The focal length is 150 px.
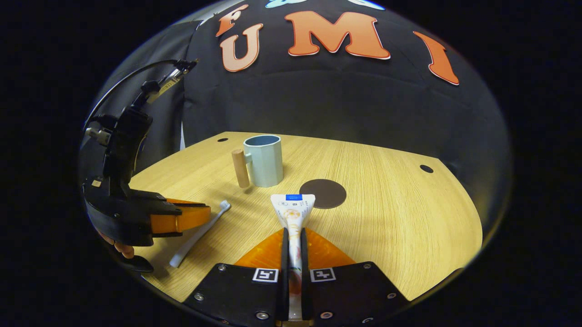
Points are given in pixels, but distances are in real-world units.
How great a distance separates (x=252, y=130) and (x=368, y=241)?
668 millimetres

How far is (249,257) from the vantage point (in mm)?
82

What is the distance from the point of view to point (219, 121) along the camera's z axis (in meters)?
0.714

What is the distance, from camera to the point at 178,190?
0.277 m

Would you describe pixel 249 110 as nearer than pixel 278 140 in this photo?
No

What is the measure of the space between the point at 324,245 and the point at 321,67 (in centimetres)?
53.5

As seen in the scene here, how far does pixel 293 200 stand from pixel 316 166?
208 mm

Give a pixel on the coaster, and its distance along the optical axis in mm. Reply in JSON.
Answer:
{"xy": [323, 193], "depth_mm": 259}

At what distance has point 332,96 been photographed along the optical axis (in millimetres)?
424

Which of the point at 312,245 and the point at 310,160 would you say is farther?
the point at 310,160

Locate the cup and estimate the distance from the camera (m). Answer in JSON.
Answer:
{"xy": [263, 159], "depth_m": 0.253}

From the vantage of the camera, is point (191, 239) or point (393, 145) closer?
point (191, 239)

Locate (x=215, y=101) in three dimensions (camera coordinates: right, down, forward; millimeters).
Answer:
(-427, -411, 631)

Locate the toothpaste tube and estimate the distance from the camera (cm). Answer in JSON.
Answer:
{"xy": [293, 211], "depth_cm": 14.6}

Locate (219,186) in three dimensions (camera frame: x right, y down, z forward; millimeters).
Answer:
(-165, 49, 294)

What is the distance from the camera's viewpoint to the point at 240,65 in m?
0.468

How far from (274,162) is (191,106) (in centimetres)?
83.8

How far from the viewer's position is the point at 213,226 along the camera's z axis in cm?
19.5

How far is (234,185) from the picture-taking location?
0.298m

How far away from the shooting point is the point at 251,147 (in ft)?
0.799

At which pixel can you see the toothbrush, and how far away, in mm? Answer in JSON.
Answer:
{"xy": [200, 231], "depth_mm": 171}
